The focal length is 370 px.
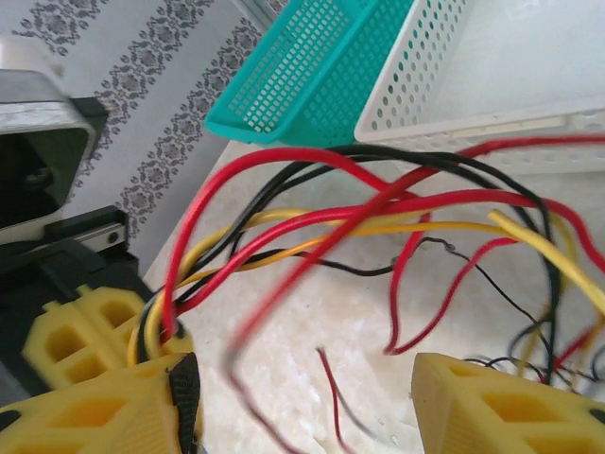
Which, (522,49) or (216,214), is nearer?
(522,49)

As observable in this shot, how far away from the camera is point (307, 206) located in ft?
1.536

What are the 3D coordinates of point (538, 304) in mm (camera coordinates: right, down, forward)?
(155, 48, 243)

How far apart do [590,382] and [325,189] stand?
0.318 metres

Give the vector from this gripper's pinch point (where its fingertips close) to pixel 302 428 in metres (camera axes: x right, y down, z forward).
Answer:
(-0.001, 0.132, 0.219)

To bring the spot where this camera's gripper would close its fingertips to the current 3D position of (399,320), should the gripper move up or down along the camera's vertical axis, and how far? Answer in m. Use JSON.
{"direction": "down", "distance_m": 0.038}

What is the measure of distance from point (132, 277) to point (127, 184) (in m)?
0.649

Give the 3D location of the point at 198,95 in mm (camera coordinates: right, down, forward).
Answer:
(-219, -285, 776)

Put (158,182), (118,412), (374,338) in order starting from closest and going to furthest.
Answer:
(118,412), (374,338), (158,182)

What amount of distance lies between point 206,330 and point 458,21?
47.9cm

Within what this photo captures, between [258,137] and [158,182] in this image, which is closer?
[258,137]

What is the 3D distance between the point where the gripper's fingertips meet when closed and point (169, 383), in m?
0.033

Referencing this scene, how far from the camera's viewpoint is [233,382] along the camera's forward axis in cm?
38.1

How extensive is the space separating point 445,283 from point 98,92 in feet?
2.220

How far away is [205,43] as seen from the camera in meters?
0.767

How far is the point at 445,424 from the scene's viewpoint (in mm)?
73

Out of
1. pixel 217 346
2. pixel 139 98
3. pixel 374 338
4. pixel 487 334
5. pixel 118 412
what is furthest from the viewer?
pixel 139 98

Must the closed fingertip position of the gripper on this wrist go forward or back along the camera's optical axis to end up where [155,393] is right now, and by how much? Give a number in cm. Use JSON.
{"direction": "back", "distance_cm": 2.2}

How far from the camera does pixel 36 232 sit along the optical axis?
0.466 ft

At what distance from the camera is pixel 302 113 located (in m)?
0.392

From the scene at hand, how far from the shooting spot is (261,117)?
0.610 metres

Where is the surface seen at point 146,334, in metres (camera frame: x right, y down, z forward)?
(-0.044, 0.029, 0.106)

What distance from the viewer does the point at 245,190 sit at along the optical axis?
60.4cm

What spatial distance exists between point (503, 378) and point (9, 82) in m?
0.138

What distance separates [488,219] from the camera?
296 mm
